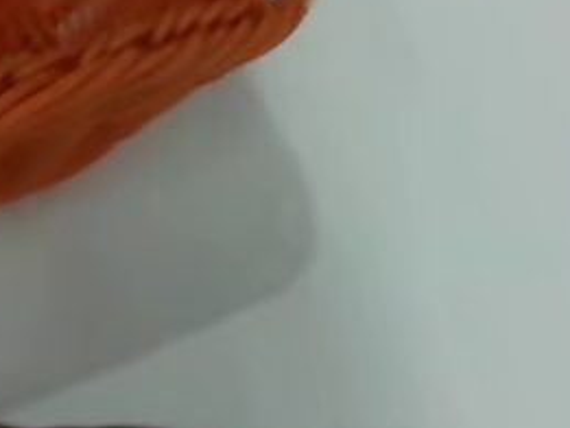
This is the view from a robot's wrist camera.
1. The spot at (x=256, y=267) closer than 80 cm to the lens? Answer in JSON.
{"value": true}
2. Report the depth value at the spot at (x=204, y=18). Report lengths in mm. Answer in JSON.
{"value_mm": 273}
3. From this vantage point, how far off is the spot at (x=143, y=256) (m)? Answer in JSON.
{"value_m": 0.352}
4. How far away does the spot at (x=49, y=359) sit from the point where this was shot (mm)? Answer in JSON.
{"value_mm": 325}
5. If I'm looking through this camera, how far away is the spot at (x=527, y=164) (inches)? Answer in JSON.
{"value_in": 16.5}
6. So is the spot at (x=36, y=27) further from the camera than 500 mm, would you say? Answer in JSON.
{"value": false}
